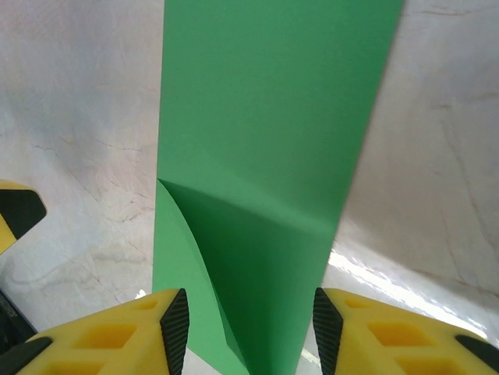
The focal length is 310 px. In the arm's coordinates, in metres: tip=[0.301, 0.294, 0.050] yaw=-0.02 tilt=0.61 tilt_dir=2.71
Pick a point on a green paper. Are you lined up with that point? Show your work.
Green paper: at (269, 85)
Where the gripper would land, going straight down: (302, 255)
Offset right in the picture ~ -0.014 m
Offset up in the picture ~ 0.067 m
Picture right, in the arm's axes = (cos(yaw), sin(yaw)) = (cos(-0.02), sin(-0.02)) = (1.000, -0.020)
Picture up, in the arm's axes = (-sin(yaw), cos(yaw)) = (0.020, 1.000)
Move = offset right * picture right + offset up * picture up = -0.014 * (1.000, -0.020) + 0.067 * (0.020, 1.000) = (-0.013, 0.067) m
Target = tip + move = (0.301, 0.294) + (-0.013, 0.067) = (0.288, 0.361) m
Distance to move = sqrt((-0.013)**2 + 0.067**2) = 0.068 m
Lined up (within 0.02 m)? 0.068 >= 0.02, so no
